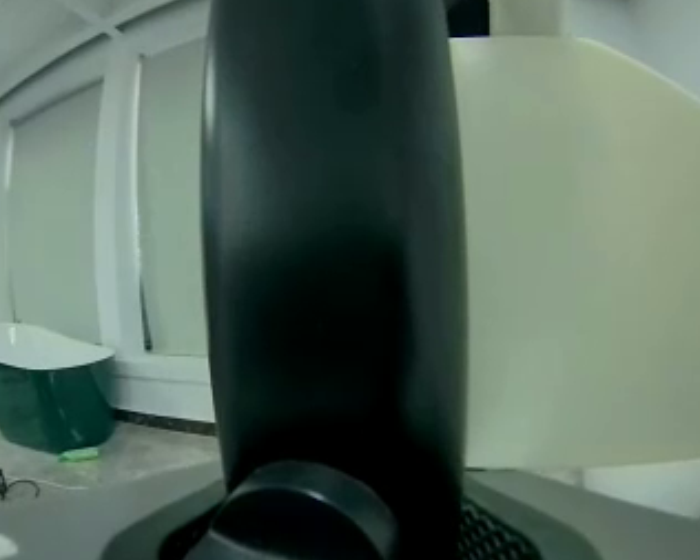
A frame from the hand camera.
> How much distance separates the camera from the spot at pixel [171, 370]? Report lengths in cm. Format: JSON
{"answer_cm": 172.0}
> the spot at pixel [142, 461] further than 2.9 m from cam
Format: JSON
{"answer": false}
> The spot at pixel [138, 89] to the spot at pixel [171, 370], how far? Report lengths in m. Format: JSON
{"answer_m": 1.837}
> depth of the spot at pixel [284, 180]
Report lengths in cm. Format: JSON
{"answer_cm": 6.7}
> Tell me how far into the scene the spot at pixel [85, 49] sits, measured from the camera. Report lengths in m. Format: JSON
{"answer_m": 1.775}
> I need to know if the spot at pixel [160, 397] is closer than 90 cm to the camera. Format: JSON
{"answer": false}
